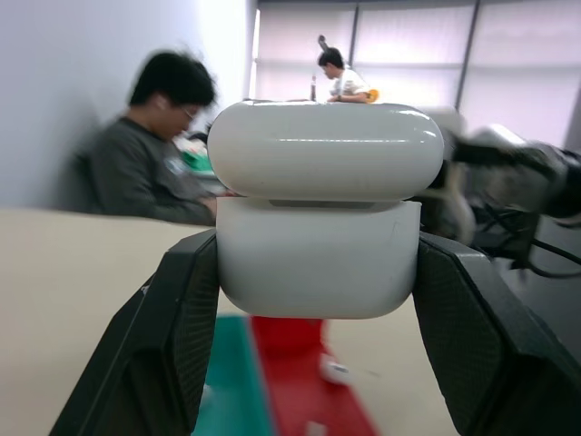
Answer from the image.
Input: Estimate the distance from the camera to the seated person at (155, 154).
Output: 927 mm
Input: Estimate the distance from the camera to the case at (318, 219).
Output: 86 mm
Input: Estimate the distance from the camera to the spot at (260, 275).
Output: 89 mm
